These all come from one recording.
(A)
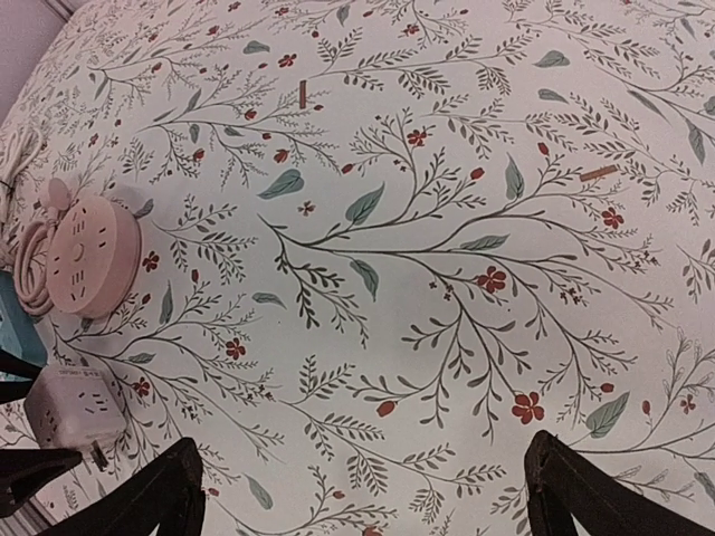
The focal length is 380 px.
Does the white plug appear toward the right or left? left
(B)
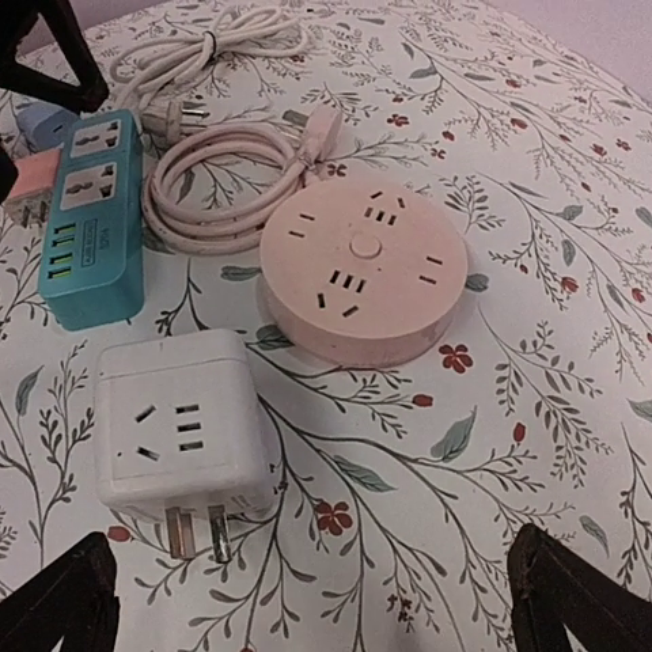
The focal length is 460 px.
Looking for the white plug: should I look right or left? left
